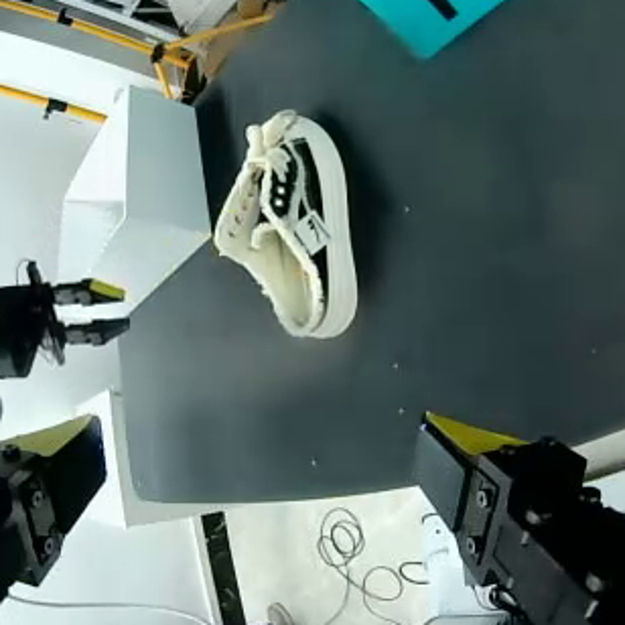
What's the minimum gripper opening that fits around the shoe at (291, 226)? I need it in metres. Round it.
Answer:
Roughly 0.14 m.
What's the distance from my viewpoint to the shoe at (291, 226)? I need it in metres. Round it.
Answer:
About 0.39 m from the camera.
